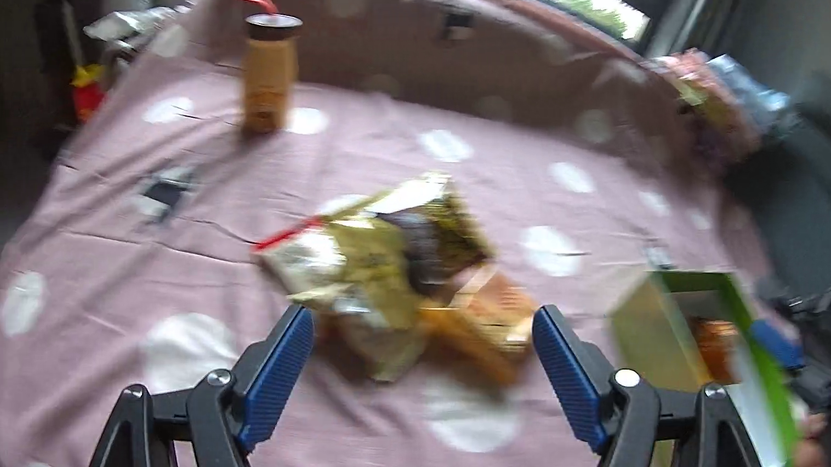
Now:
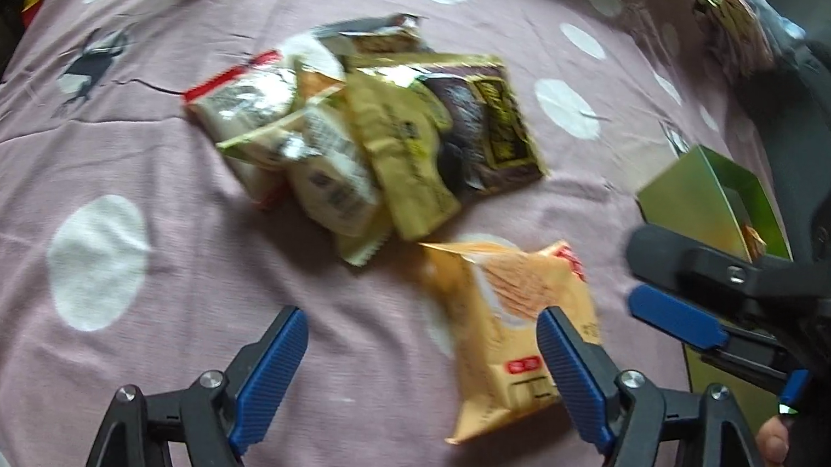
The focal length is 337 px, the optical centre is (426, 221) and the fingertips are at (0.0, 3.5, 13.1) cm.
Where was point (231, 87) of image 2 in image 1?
[293, 247]
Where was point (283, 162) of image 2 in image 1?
[336, 313]
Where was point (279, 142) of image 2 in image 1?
[334, 299]
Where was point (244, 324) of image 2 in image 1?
[305, 413]
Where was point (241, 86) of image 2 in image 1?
[301, 247]
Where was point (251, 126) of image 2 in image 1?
[312, 282]
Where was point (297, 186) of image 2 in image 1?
[344, 329]
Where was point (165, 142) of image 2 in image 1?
[242, 281]
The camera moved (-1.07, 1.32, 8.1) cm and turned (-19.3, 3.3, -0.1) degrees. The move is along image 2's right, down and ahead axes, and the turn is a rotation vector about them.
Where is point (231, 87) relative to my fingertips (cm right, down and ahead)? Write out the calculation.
Match in image 1: (293, 247)
Lens distortion: too large to triangulate
Depth ≈ 16.1 cm
Right of the camera ≈ -11.4 cm
Down from the camera ≈ -7.8 cm
From the fingertips = (right, down, depth) − fingertips = (-11.4, -7.8, 16.1) − (0.0, 3.5, 13.1) = (-11.4, -11.3, 3.0) cm
Between the fingers? no
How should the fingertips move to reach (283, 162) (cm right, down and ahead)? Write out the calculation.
Match in image 1: (336, 313)
Lens distortion: too large to triangulate
Depth ≈ 12.6 cm
Right of the camera ≈ -5.8 cm
Down from the camera ≈ -2.4 cm
From the fingertips = (right, down, depth) − fingertips = (-5.8, -2.4, 12.6) − (0.0, 3.5, 13.1) = (-5.8, -5.9, -0.5) cm
Between the fingers? no
